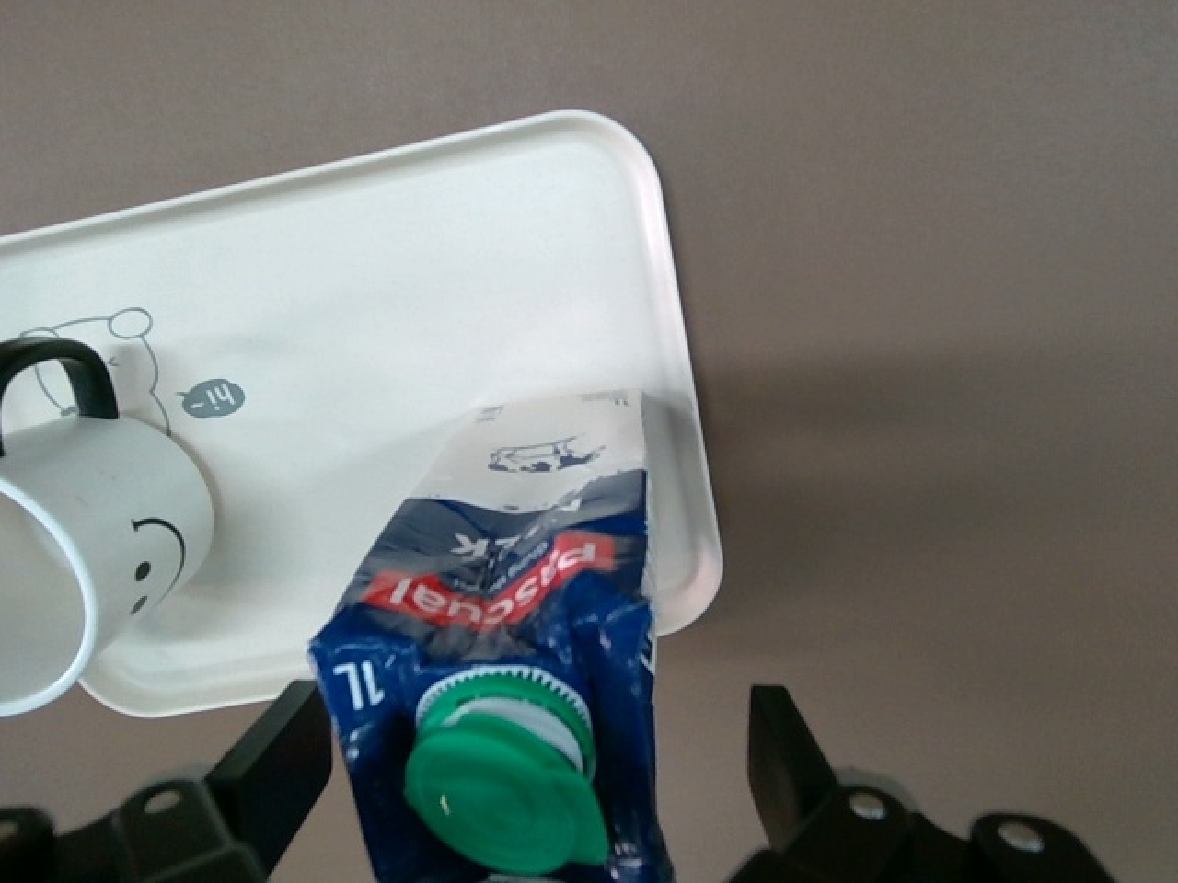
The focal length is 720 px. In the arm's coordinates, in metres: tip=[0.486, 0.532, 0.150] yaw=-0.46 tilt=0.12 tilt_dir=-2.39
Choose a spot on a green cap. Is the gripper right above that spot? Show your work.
Green cap: at (501, 762)
Where the gripper would land: (546, 703)
Gap right in the picture ≈ -0.002 m
Gap up in the picture ≈ 0.021 m (measured in the arm's xy plane; from this camera angle, the point appears below the landing spot)
Picture right, in the arm's axes = (cos(yaw), sin(yaw)) = (cos(-0.46), sin(-0.46)) = (0.896, -0.444)
Picture up, in the arm's axes = (-sin(yaw), cos(yaw)) = (0.444, 0.896)
Move = gap right × picture right + gap up × picture up = -0.002 × (0.896, -0.444) + 0.021 × (0.444, 0.896) = (0.008, 0.020) m
New position = tip + move = (0.486, 0.532) + (0.008, 0.020) = (0.494, 0.552) m
Length of the move = √(0.008² + 0.020²) = 0.022 m
Lined up (within 0.02 m)? 0.022 ≥ 0.02, so no
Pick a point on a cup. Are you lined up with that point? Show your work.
Cup: at (103, 501)
Where the gripper would land: (546, 703)
Gap right in the picture ≈ -0.167 m
Gap up in the picture ≈ 0.019 m
Picture right, in the arm's axes = (cos(yaw), sin(yaw)) = (cos(-0.46), sin(-0.46)) = (0.896, -0.444)
Picture up, in the arm's axes = (-sin(yaw), cos(yaw)) = (0.444, 0.896)
Move = gap right × picture right + gap up × picture up = -0.167 × (0.896, -0.444) + 0.019 × (0.444, 0.896) = (-0.141, 0.091) m
New position = tip + move = (0.486, 0.532) + (-0.141, 0.091) = (0.345, 0.623) m
Length of the move = √((-0.141)² + 0.091²) = 0.168 m
Lined up (within 0.02 m)? 0.168 ≥ 0.02, so no
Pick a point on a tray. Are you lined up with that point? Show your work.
Tray: at (304, 322)
Where the gripper would land: (546, 703)
Gap right in the picture ≈ -0.113 m
Gap up in the picture ≈ 0.078 m
Picture right, in the arm's axes = (cos(yaw), sin(yaw)) = (cos(-0.46), sin(-0.46)) = (0.896, -0.444)
Picture up, in the arm's axes = (-sin(yaw), cos(yaw)) = (0.444, 0.896)
Move = gap right × picture right + gap up × picture up = -0.113 × (0.896, -0.444) + 0.078 × (0.444, 0.896) = (-0.067, 0.120) m
New position = tip + move = (0.486, 0.532) + (-0.067, 0.120) = (0.419, 0.652) m
Length of the move = √((-0.067)² + 0.120²) = 0.137 m
Lined up (within 0.02 m)? 0.137 ≥ 0.02, so no
